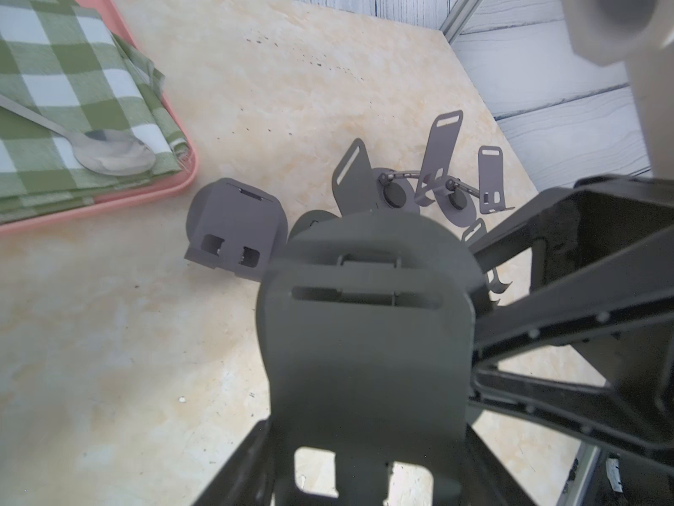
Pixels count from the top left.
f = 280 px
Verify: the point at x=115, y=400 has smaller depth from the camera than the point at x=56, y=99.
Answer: Yes
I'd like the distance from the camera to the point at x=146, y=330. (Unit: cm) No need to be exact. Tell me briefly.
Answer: Approximately 20 centimetres.
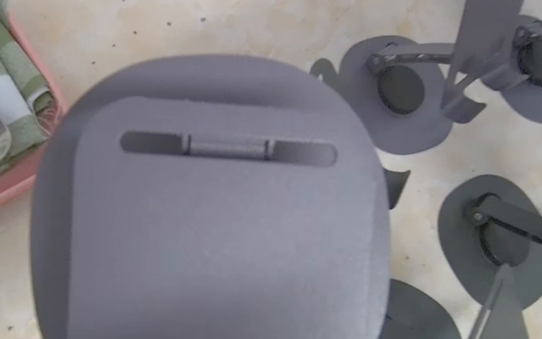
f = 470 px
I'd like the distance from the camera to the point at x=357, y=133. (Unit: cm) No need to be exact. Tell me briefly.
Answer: Approximately 9 centimetres.
